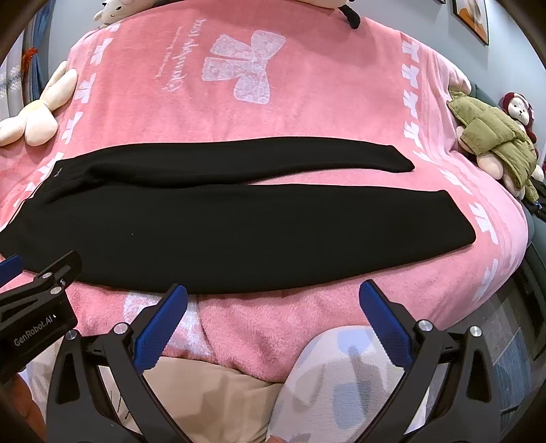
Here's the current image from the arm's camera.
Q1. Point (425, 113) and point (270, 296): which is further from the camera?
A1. Point (425, 113).

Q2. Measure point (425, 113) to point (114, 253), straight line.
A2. 98.9 centimetres.

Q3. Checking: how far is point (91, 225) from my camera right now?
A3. 20.7 centimetres.

